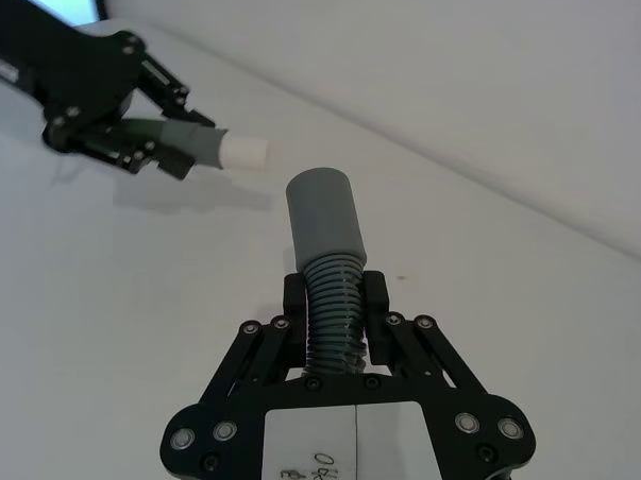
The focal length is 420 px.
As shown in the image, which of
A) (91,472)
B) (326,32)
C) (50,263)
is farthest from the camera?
(326,32)

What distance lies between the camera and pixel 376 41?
375 millimetres

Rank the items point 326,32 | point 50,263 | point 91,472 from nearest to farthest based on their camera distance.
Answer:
point 91,472 → point 50,263 → point 326,32

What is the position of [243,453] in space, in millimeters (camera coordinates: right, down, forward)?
(-18, 50, 96)

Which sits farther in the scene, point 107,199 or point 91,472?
point 107,199

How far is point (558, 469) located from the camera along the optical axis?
0.222 meters

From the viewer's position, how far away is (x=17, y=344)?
24.7 cm

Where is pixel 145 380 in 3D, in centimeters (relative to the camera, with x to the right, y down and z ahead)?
(-9.9, 8.0, 23.4)

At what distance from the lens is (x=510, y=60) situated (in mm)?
323

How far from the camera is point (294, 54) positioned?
43.2 centimetres

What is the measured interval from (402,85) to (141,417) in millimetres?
339

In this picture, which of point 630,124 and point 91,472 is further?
point 630,124

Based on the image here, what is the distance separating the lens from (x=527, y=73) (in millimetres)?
323

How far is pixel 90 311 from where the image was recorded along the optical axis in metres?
0.261

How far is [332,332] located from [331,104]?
0.342 meters

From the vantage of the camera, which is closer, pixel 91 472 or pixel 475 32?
pixel 91 472

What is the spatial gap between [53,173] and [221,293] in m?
0.185

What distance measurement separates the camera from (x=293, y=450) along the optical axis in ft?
0.319

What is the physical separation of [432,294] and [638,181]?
19.4 centimetres

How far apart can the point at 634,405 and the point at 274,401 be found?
9.69 inches

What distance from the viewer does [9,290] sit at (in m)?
0.271

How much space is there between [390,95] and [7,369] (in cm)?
36.7

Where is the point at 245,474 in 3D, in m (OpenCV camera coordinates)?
(-0.017, 0.053, 0.093)
